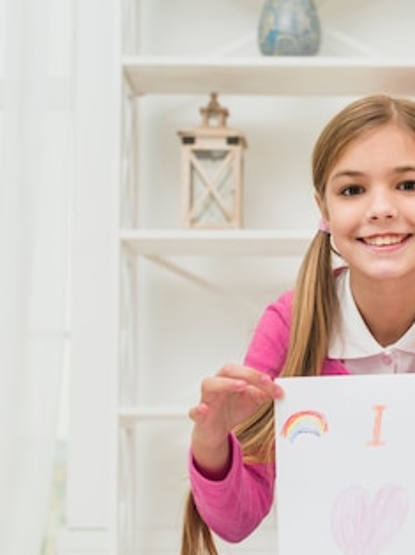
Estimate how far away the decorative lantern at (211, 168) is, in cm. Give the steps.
Edges: (211, 92), (222, 229)
Physical size ≈ 26.0 cm
Size in pixels = √((222 − 211)² + (229 − 92)²) = 137 px
Focal length ≈ 1330 px
Distance = focal length × physical size / size in pixels = 1330 × 26.0 / 137 = 252.4 cm
